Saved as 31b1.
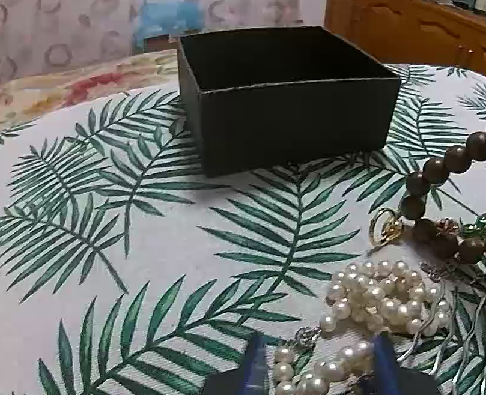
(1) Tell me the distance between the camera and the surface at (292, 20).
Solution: The depth is 2082 mm.
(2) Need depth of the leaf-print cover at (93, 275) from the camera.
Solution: Approximately 171 mm.
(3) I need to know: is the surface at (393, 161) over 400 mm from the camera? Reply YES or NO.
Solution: NO
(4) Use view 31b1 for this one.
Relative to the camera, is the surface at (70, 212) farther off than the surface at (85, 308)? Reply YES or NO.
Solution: YES
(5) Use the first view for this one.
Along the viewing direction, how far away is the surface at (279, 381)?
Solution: The camera is 124 mm from the surface at (279, 381).
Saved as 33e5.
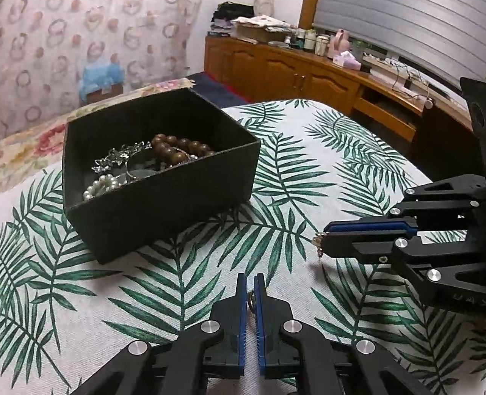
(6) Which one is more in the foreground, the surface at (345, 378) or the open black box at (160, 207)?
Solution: The surface at (345, 378) is nearer.
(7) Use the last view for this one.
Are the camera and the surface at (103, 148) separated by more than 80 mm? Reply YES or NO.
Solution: YES
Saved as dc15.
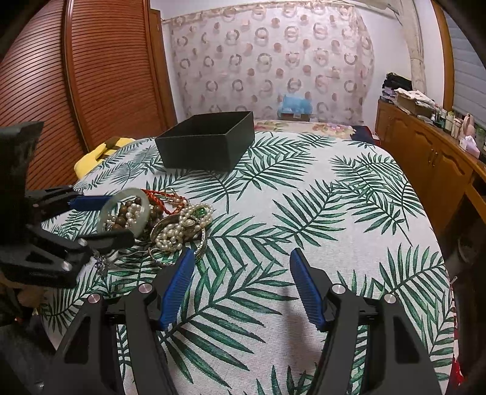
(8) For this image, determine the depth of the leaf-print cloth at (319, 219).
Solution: Depth: 177 mm.
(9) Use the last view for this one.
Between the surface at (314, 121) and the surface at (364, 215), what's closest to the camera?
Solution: The surface at (364, 215), by the look of it.
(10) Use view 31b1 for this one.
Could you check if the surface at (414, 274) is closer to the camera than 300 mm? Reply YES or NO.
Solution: YES
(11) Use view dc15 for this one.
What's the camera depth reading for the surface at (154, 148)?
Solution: Roughly 393 mm from the viewpoint.
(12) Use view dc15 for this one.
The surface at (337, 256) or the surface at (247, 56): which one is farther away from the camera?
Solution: My answer is the surface at (247, 56).
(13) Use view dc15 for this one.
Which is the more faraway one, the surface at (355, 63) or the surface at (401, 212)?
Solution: That would be the surface at (355, 63).
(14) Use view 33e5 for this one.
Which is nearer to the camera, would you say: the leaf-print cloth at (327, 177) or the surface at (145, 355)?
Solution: The surface at (145, 355) is the nearer one.
